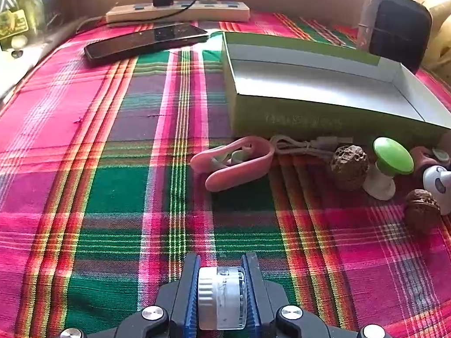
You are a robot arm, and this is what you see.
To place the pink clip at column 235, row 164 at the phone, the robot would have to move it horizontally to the left in the image.
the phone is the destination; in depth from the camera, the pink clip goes farther
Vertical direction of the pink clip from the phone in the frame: down
